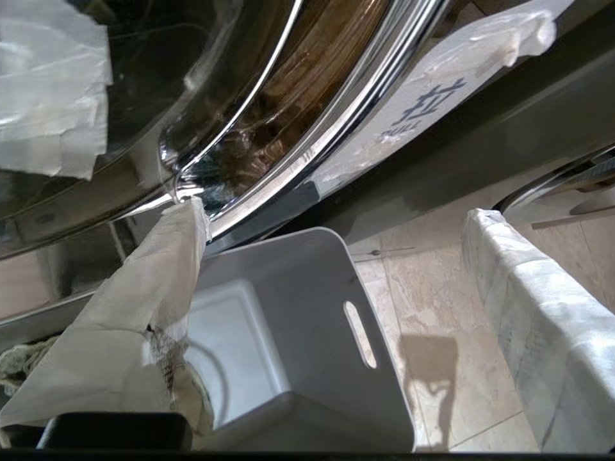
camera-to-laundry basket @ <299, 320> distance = 55.9cm
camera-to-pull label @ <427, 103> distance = 13.4cm
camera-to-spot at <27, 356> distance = 38.5cm
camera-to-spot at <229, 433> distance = 59.1cm
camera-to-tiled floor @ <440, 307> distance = 82.7cm
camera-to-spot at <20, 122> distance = 10.9cm
